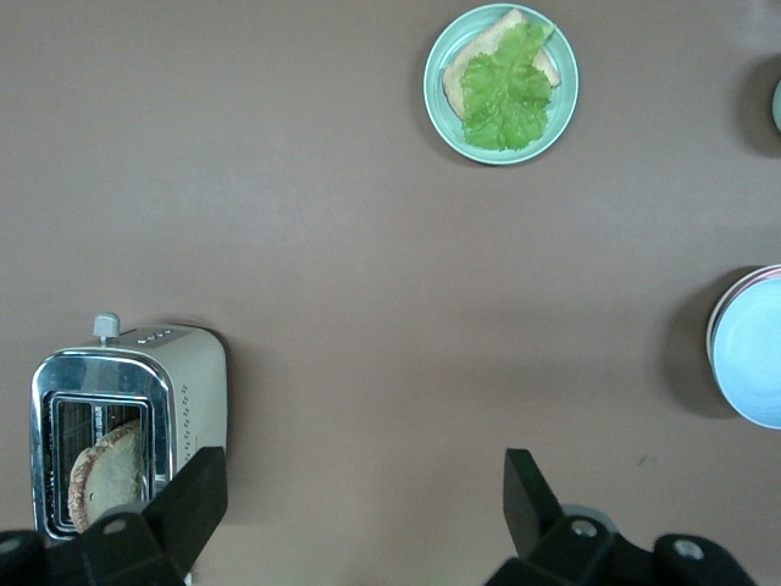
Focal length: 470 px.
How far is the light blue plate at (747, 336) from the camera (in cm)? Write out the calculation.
True size ≈ 17.6 cm
Edges: (746, 289), (746, 418)
Size in pixels = 418 − 289 = 129 px
Distance from the camera = focal length × true size / size in pixels = 470 × 17.6 / 129 = 64.1 cm
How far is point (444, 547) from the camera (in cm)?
69.7
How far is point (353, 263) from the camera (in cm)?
65.4
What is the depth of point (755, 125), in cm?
63.6
